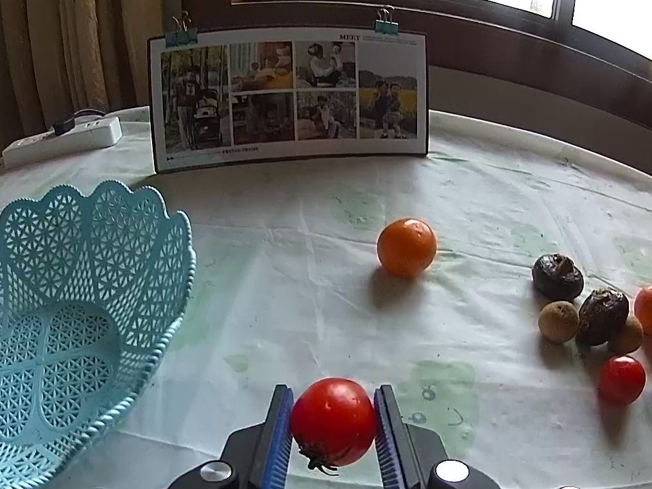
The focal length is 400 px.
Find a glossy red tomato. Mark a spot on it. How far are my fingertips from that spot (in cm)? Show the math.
Where the fingertips would meet: at (329, 402), depth ~ 13.1 cm
Glossy red tomato: at (333, 421), depth ~ 10.5 cm
Ahead = object depth - fingertip depth = 10.5 - 13.1 = -2.6 cm
Right of the fingertips ~ 0.1 cm
Down from the fingertips ~ -0.1 cm
Total distance = sqrt(ahead**2 + right**2 + down**2) = sqrt((-2.6)**2 + 0.1**2 + (-0.1)**2) = 2.6 cm
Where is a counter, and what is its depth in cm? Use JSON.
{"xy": [527, 213], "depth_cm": 33.8}
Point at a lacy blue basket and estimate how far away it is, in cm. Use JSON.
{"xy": [33, 341], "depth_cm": 19.1}
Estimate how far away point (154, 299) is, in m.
0.20
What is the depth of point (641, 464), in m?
0.15
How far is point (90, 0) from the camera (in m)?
0.47
